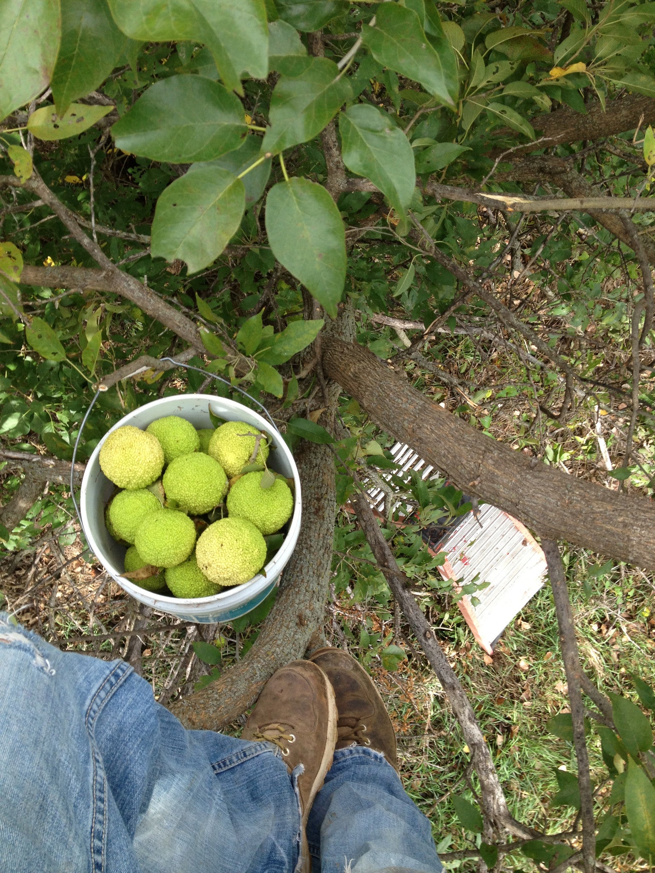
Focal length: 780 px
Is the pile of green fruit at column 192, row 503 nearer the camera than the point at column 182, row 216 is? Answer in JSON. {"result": false}
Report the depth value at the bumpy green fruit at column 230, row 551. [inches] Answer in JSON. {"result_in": 38.1}
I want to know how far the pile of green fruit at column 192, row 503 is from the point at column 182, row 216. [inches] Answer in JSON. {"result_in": 17.0}
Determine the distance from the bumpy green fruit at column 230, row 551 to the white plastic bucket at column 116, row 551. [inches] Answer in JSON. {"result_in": 8.9}
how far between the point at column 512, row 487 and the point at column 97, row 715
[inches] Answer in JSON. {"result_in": 22.3}
